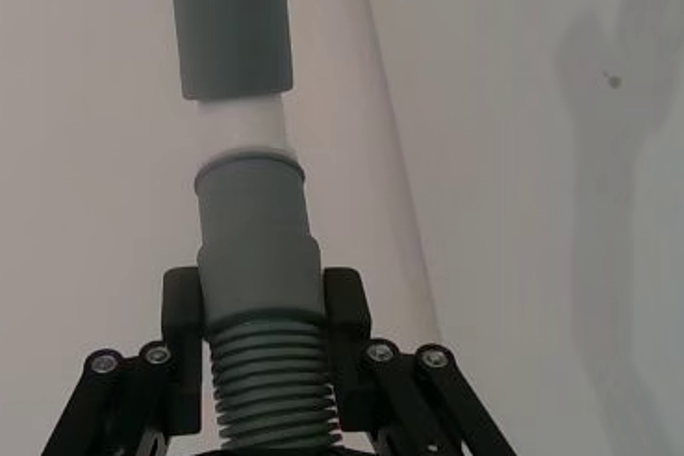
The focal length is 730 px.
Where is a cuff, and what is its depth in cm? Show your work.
Pixel: (230, 13)
Edge pixels: (175, 16), (286, 5)
Size in the image = sqrt((286 - 175)^2 + (16 - 5)^2) = 112 px
Real size: about 2.6 cm
Distance = focal length * real size / size in the image = 730 * 2.6 / 112 = 16.9 cm
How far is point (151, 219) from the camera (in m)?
0.445
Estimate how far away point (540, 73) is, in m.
0.287
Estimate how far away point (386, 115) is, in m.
0.388
